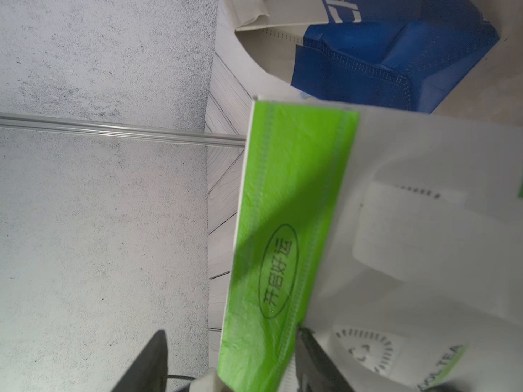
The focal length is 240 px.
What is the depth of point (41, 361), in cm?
57.5
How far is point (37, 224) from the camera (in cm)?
64.5
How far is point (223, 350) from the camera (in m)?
0.11
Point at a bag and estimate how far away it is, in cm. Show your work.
Position in the image: (380, 38)
Endpoints: (240, 41), (496, 41)
Apparent size = 496 - 240 = 256 px
True size ≈ 24.2 cm
Depth = focal length * true size / apparent size = 240 * 24.2 / 256 = 22.7 cm
